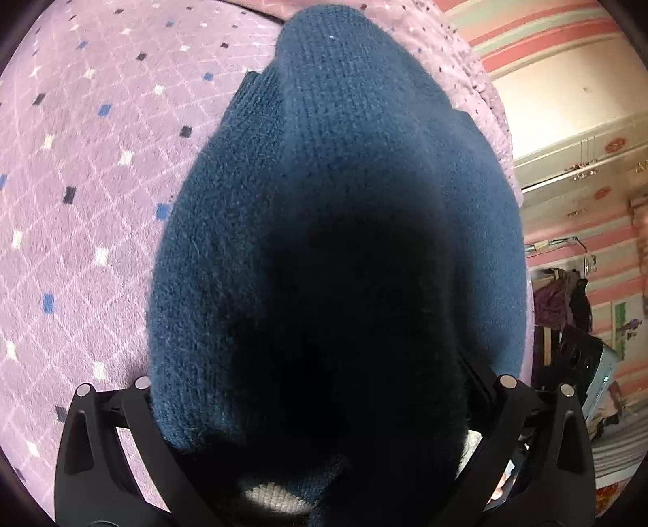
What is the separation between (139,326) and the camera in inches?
3.10

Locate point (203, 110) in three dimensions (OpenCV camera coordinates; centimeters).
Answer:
(-6.9, -8.5, 11.2)

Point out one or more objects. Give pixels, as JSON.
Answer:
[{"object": "pink-purple bedspread", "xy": [81, 202]}, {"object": "dark blue knitted garment", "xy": [332, 226]}, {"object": "white cabinet", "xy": [587, 154]}, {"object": "striped wall", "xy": [567, 44]}]

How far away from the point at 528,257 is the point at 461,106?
7.795ft

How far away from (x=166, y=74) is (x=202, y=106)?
0.121ft

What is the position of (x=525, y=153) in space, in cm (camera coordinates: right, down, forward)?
(101.9, -54.0, 87.0)

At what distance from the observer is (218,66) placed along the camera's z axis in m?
0.122

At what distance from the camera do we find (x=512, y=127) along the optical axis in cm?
91.1

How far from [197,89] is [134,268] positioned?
4.32 inches

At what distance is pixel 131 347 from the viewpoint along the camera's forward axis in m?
0.074

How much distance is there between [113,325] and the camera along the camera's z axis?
0.071 meters

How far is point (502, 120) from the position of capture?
1.926 ft

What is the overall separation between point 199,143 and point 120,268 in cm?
7.4

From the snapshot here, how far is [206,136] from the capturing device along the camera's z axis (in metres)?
0.112

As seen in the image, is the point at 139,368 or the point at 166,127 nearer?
the point at 139,368

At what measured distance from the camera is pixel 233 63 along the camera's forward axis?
0.130 metres

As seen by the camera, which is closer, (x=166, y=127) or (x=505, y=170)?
(x=166, y=127)

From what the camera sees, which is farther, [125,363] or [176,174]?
[176,174]
